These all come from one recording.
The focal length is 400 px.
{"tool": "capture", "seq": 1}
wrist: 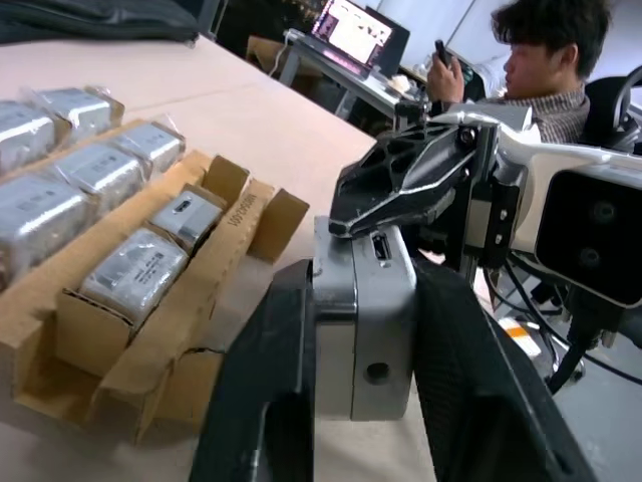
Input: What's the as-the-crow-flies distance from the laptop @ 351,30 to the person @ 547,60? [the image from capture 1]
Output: Straight line: 75.0 cm.
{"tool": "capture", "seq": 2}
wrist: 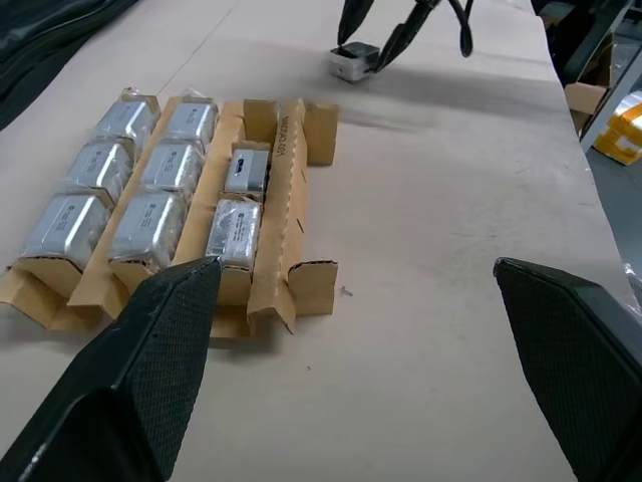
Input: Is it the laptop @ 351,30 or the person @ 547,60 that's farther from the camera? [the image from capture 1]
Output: My answer is the laptop.
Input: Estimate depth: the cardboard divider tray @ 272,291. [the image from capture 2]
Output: Looks like 19.0 cm.
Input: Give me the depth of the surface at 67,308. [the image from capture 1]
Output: Roughly 13.2 cm.
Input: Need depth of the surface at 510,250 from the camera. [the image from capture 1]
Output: I'd estimate 15.7 cm.
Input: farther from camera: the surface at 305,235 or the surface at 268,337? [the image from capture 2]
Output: The surface at 305,235 sits farther back.
